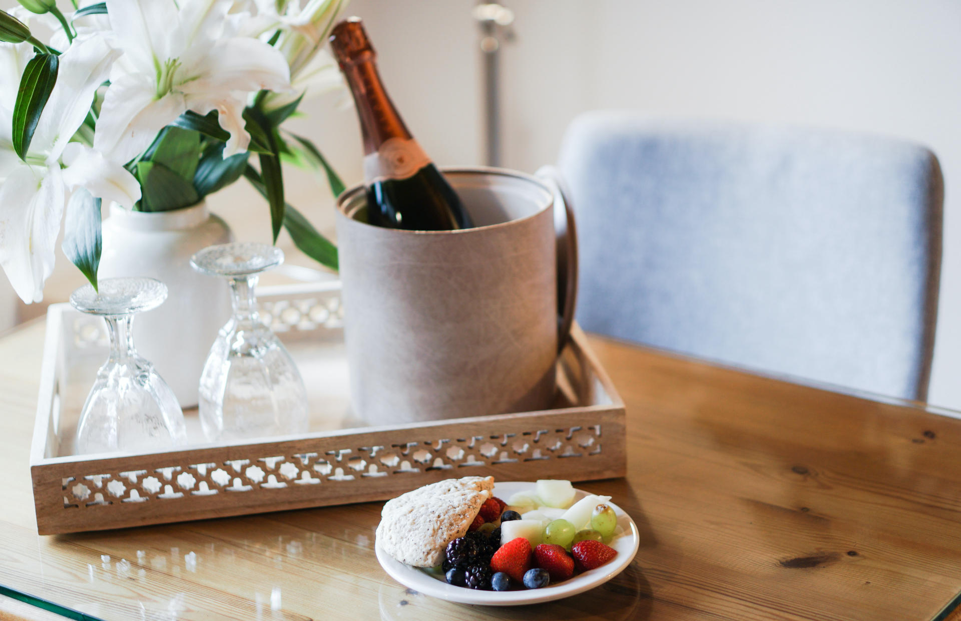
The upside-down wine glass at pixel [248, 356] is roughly 3 inches across.
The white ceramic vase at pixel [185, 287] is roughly 4 inches across.
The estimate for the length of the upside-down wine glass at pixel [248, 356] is 6 inches.
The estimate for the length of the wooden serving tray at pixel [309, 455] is 19 inches.
